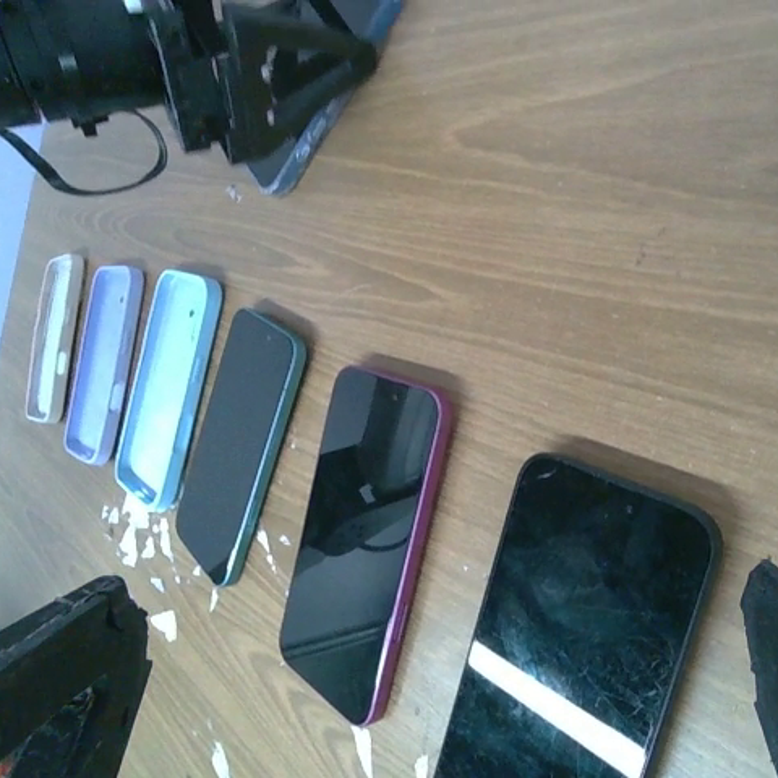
Operator: In which direction and by how much should the end effector translate sideways to align with the black phone @ (265, 355), in cm?
Robot: The horizontal offset in the image from the tool tip to the black phone @ (265, 355) is 9 cm left.
Operator: The case @ (185, 307) within 28 cm of the fingers' ends? True or false?
Robot: false
Operator: Give the along-axis distance from the fingertip plane to the black phone @ (265, 355). Give it in cm.
Robot: To be level with the black phone @ (265, 355), the gripper must still advance 24 cm.
